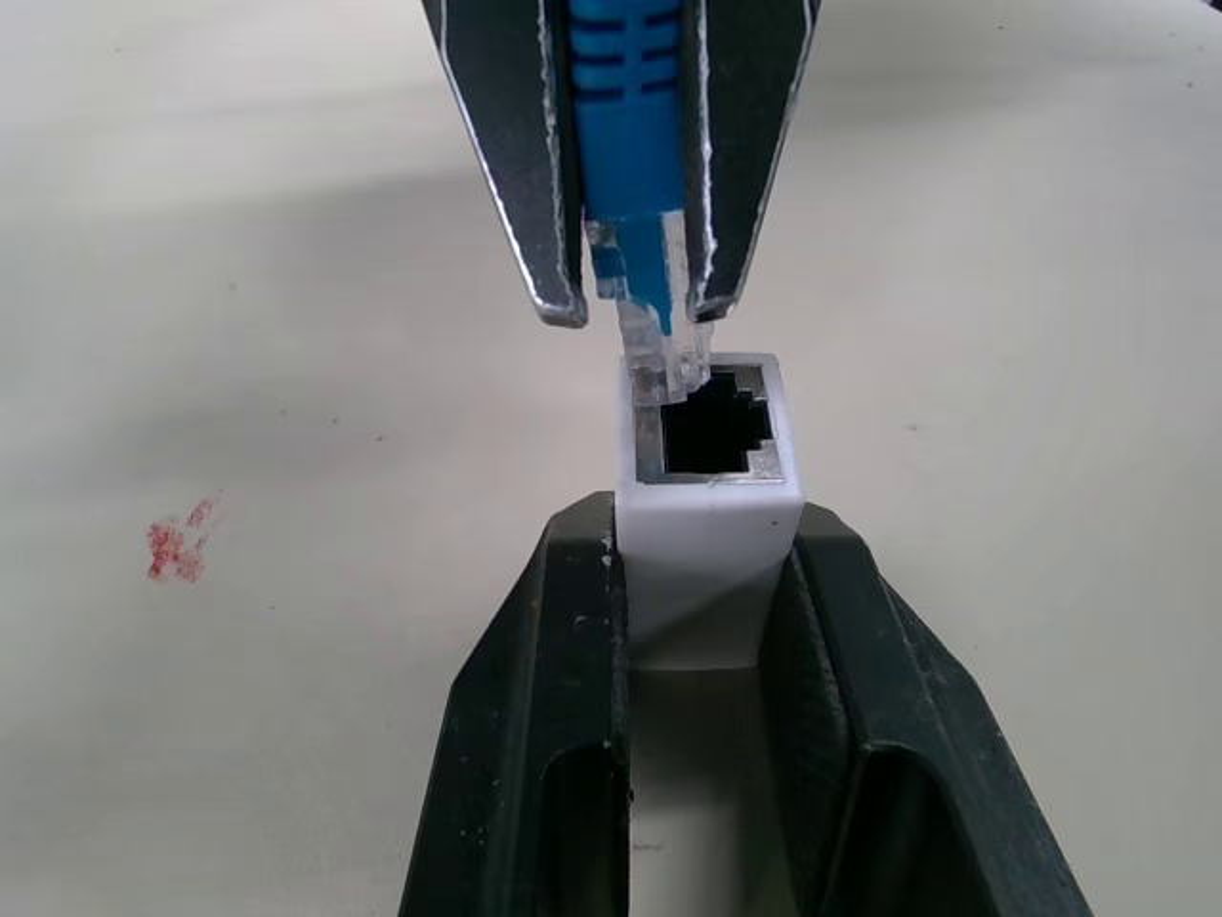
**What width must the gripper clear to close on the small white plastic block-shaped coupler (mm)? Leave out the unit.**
18

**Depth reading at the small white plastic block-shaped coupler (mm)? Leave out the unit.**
72

